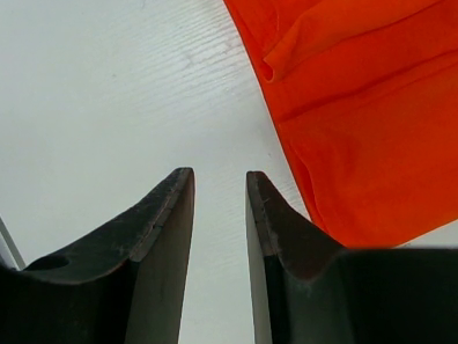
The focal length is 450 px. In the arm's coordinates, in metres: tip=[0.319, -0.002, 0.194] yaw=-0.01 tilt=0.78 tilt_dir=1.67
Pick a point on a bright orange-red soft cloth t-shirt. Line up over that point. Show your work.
Bright orange-red soft cloth t-shirt: pixel (419, 4)
Where the gripper would land: (262, 114)
Gap right in the picture ≈ 0.098 m
Gap up in the picture ≈ 0.073 m
Picture right, in the arm's axes = (cos(yaw), sin(yaw)) = (cos(-0.01), sin(-0.01)) = (1.000, -0.010)
Picture up, in the arm's axes = (-sin(yaw), cos(yaw)) = (0.010, 1.000)
Move = gap right · picture right + gap up · picture up = 0.098 · (1.000, -0.010) + 0.073 · (0.010, 1.000) = (0.099, 0.072) m
Target = tip + move = (0.319, -0.002) + (0.099, 0.072) = (0.418, 0.070) m
Distance to move = √(0.099² + 0.072²) = 0.122 m
Lined up to begin with (within 0.02 m)? 0.122 ≥ 0.02, so no
